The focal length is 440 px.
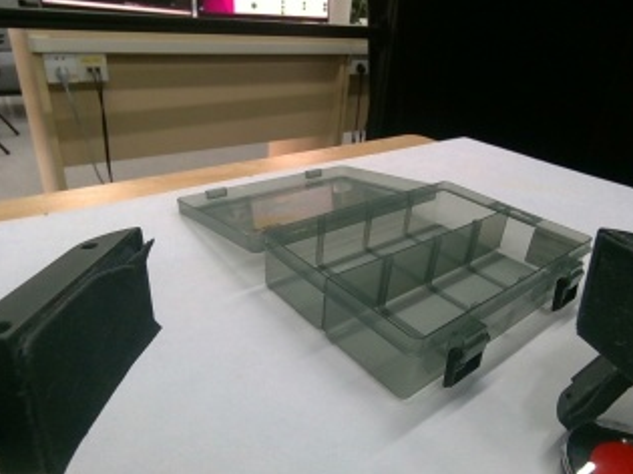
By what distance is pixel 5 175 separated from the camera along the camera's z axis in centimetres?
220.7

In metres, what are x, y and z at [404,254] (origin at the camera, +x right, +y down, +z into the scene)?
(0.056, 0.011, 0.278)

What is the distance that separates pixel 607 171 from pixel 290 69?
3.909ft

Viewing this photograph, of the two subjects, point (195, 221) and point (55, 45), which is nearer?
point (195, 221)

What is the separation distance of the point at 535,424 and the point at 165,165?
5.164ft

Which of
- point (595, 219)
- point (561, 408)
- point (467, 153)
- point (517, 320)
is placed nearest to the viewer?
point (561, 408)

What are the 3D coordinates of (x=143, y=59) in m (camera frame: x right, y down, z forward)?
(-0.559, -0.576, 1.407)

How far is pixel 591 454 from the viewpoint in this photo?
18.8 centimetres

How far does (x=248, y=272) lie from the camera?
315 mm

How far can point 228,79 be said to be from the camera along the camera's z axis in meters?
1.568

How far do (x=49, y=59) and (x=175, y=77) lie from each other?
1.211ft

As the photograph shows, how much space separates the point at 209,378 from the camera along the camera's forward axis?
225mm

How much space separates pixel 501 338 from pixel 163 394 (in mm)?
197

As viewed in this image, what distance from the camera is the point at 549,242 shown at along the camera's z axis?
1.068ft

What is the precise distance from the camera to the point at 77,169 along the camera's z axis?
1.458m

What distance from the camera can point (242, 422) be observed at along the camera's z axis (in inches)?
7.96

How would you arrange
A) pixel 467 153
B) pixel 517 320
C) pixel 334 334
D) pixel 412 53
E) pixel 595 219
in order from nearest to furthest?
pixel 334 334 < pixel 517 320 < pixel 595 219 < pixel 467 153 < pixel 412 53

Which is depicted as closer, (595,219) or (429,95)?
(595,219)

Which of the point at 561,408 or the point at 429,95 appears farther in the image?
the point at 429,95

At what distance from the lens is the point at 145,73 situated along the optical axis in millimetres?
1428

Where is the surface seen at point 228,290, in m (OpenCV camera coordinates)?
(-0.060, 0.036, 0.294)

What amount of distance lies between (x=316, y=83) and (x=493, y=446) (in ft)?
5.607

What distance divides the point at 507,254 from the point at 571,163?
63.9cm
